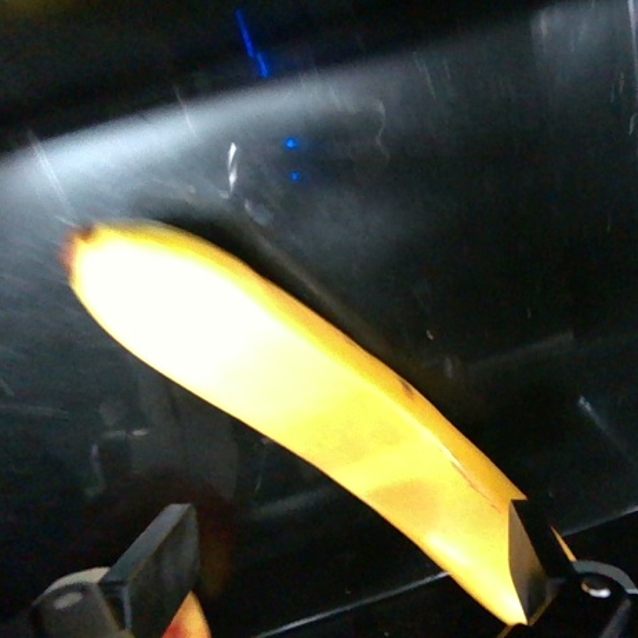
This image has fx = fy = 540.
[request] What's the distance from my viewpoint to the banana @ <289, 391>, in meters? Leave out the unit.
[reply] 0.161
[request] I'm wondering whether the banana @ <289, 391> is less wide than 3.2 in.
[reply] yes
